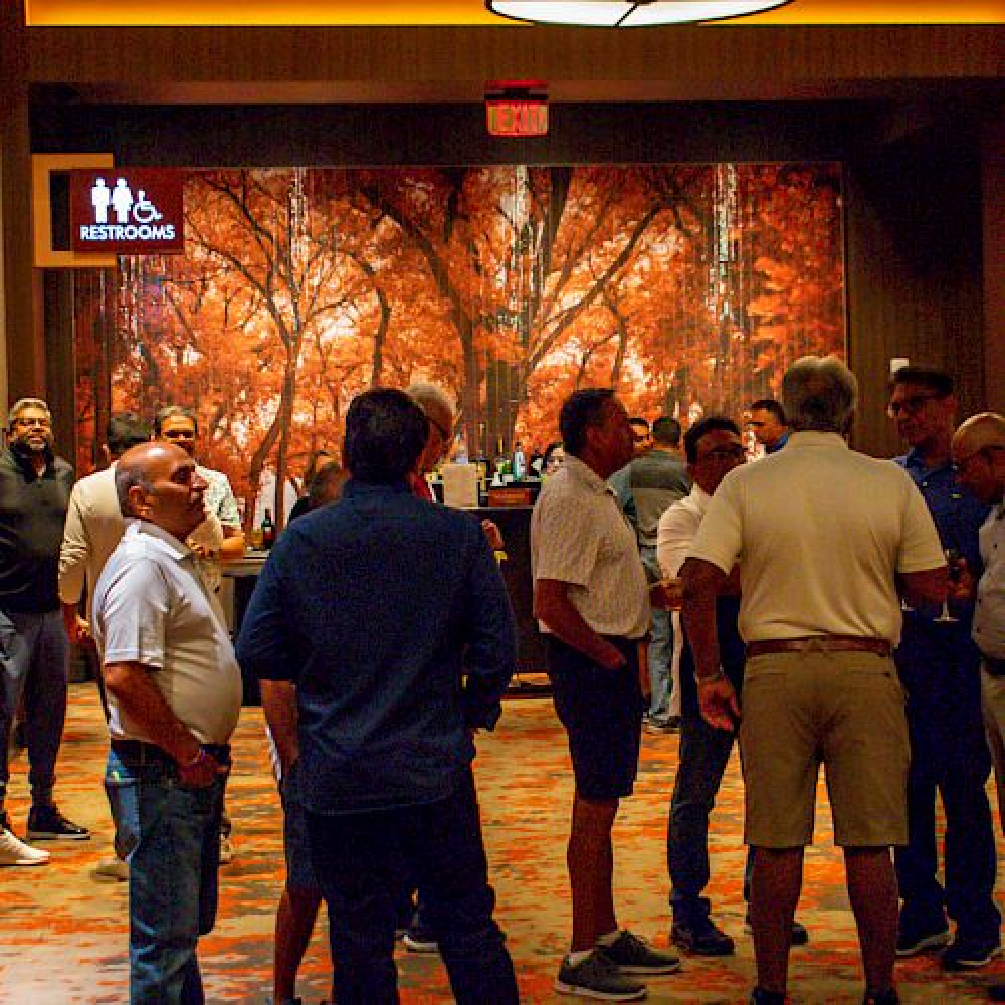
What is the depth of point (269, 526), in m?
11.852
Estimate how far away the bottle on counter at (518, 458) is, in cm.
1329.7
